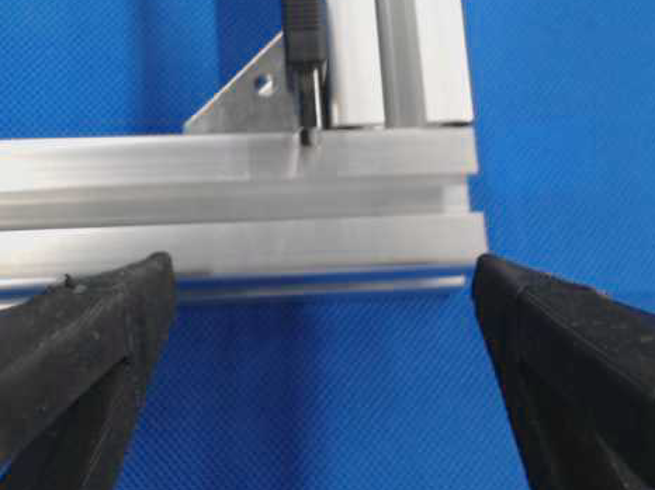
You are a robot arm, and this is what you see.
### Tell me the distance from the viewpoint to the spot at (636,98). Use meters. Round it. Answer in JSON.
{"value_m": 0.22}

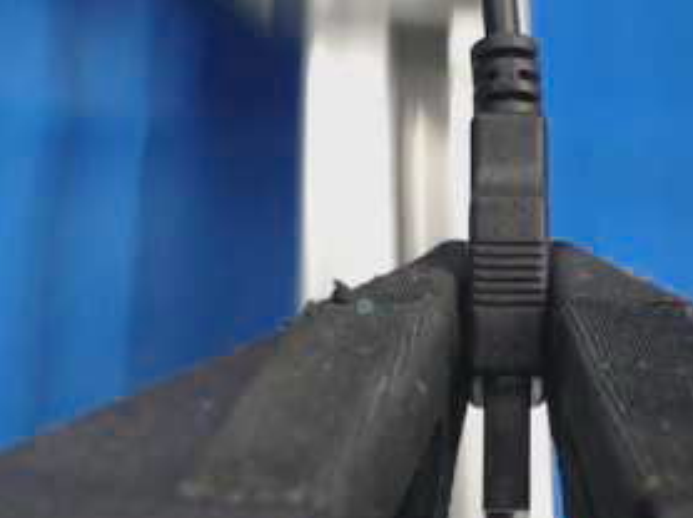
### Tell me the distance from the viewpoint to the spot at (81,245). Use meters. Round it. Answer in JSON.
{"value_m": 0.22}

